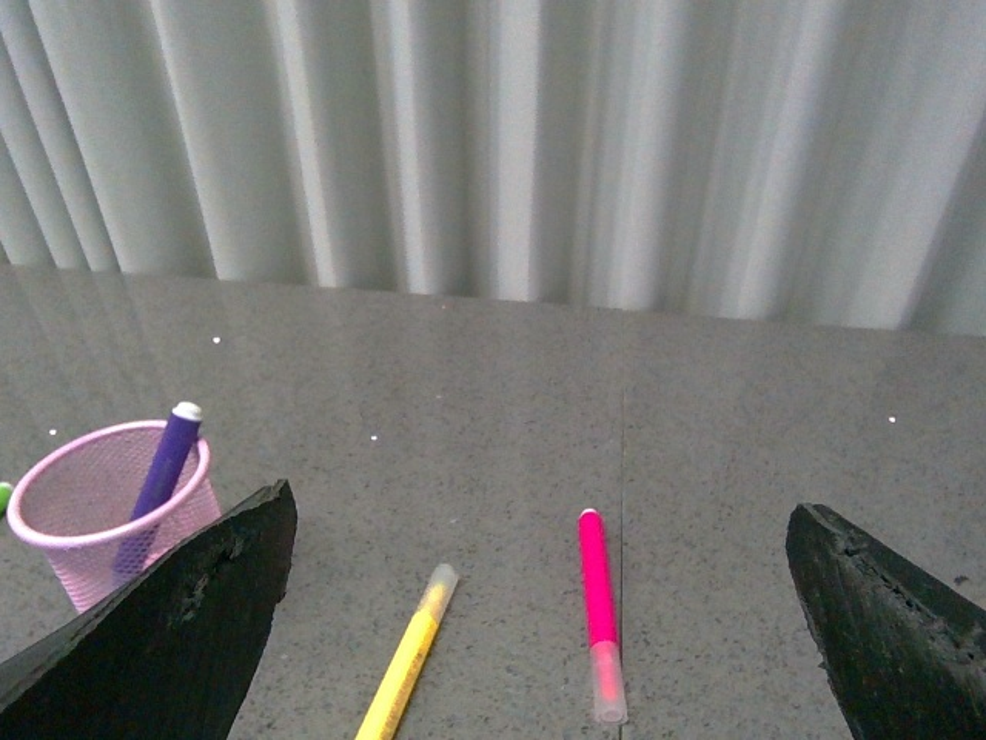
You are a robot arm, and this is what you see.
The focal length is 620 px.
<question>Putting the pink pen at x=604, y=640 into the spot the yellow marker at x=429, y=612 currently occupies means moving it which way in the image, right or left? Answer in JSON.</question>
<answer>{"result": "left"}</answer>
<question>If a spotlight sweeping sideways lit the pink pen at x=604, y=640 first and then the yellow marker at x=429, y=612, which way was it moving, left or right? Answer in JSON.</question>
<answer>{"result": "left"}</answer>
